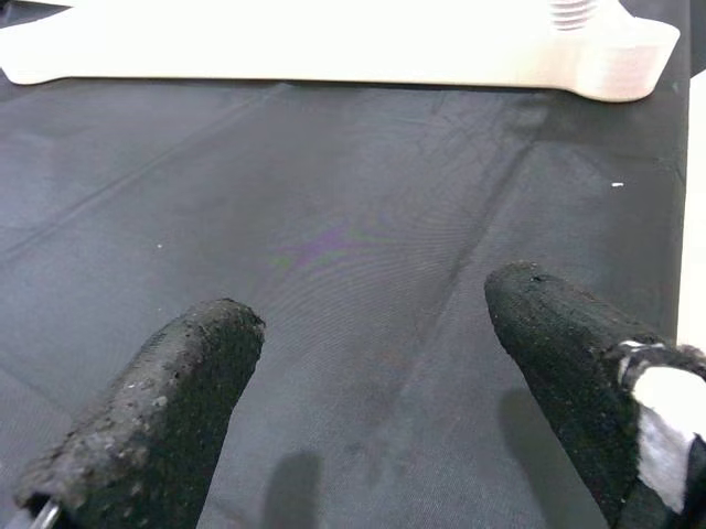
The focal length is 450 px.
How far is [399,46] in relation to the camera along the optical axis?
0.315 m

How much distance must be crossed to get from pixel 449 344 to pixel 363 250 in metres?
0.068

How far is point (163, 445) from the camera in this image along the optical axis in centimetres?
6.3

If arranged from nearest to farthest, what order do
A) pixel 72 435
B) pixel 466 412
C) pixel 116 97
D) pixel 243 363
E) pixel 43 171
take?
pixel 72 435 < pixel 243 363 < pixel 466 412 < pixel 43 171 < pixel 116 97

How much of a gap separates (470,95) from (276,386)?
0.845 ft

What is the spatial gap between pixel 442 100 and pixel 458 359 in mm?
220

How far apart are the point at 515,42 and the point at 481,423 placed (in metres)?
0.250

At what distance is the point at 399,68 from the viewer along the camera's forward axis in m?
0.325

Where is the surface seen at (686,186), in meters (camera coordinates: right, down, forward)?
(0.173, -0.040, 0.233)

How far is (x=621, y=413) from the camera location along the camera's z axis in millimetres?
62

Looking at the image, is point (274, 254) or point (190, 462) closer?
point (190, 462)

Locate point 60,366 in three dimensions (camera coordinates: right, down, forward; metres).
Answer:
(-0.130, 0.045, 0.196)

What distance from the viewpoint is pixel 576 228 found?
219 mm

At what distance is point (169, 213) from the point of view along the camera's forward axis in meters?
0.269

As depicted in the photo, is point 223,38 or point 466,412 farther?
point 223,38

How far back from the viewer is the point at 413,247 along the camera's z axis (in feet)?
0.732

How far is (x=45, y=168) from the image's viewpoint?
1.071 feet

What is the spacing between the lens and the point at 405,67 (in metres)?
0.323

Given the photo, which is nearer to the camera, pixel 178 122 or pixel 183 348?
pixel 183 348

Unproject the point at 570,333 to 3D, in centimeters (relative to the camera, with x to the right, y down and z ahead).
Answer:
(3.6, 1.2, 7.5)

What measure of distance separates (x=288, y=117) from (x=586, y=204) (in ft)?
0.706

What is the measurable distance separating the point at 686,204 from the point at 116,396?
26.0 centimetres

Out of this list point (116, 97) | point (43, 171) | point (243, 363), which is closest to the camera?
point (243, 363)
